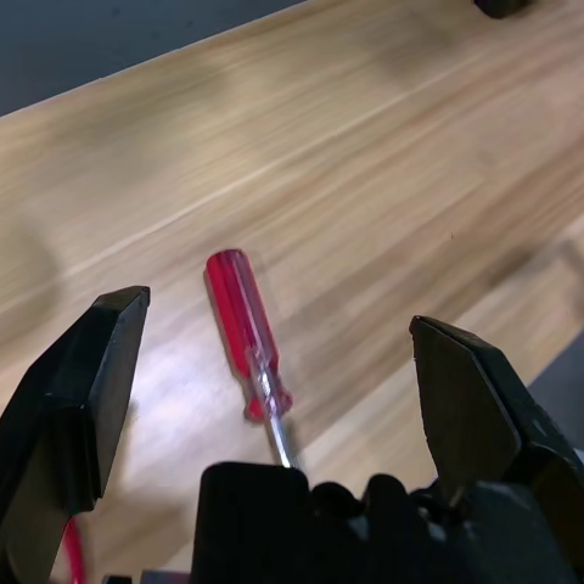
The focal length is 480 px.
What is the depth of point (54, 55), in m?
0.25
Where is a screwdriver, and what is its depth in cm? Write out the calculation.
Location: (250, 343)
Endpoints: (233, 366), (278, 354)
Size in the image = sqrt((278 - 233)^2 + (366 - 354)^2) = 47 px
Physical size: about 2.2 cm
Depth = focal length * physical size / size in the image = 480 * 2.2 / 47 = 22.5 cm
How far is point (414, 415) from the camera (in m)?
0.23
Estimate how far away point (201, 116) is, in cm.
28.3
